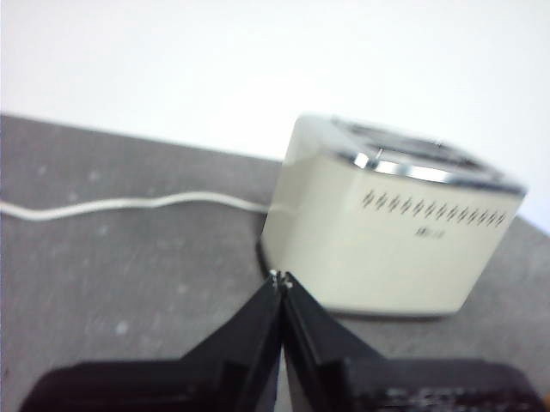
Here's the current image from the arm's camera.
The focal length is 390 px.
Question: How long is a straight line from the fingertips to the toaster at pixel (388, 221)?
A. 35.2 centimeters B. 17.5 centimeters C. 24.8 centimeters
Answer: C.

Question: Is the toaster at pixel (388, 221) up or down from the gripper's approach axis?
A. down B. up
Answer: A.

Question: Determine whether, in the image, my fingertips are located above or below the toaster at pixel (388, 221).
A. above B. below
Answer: B.

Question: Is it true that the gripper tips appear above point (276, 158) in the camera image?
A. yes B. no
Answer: B.

